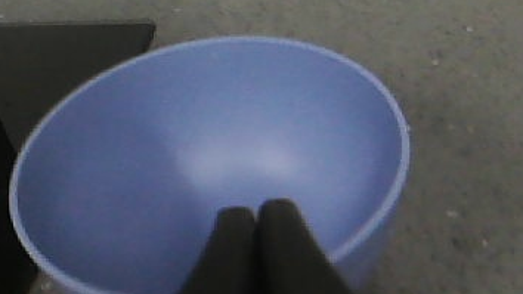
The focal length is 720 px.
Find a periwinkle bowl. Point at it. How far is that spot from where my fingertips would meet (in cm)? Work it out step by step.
Where the fingertips would meet: at (264, 258), depth ≈ 11.7 cm
Periwinkle bowl: at (212, 167), depth ≈ 34.5 cm
Ahead = object depth − fingertip depth = 34.5 − 11.7 = 22.8 cm
Right of the fingertips ≈ -2.3 cm
Down from the fingertips ≈ 1.9 cm
Total distance = √(ahead² + right² + down²) = √(22.8² + (-2.3)² + 1.9²) = 23.0 cm
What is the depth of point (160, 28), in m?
0.485
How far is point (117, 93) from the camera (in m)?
0.322
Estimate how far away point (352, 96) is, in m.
0.306
